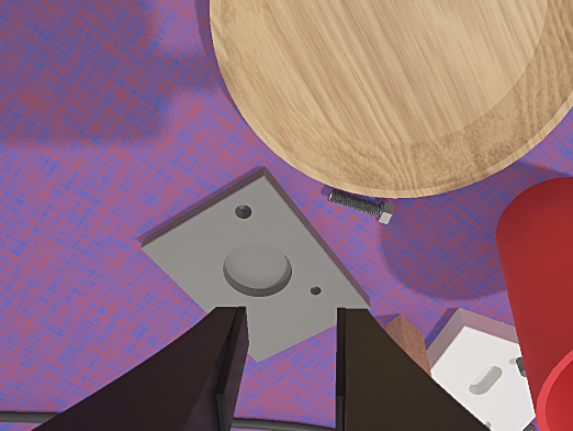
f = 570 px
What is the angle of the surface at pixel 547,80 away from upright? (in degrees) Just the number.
55
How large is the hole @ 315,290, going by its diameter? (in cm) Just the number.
0.5
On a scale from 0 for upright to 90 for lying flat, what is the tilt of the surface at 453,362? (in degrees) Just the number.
90
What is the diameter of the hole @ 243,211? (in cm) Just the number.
0.7
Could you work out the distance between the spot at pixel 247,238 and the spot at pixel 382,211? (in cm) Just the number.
6.1
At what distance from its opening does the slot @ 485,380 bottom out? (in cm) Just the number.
0.7
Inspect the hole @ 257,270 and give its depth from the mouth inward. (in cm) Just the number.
0.6
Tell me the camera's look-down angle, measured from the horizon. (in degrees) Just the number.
57
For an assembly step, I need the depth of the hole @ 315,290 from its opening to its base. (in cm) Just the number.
0.5
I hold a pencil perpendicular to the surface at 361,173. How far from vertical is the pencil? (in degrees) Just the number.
39
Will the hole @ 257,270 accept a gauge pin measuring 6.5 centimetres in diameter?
no
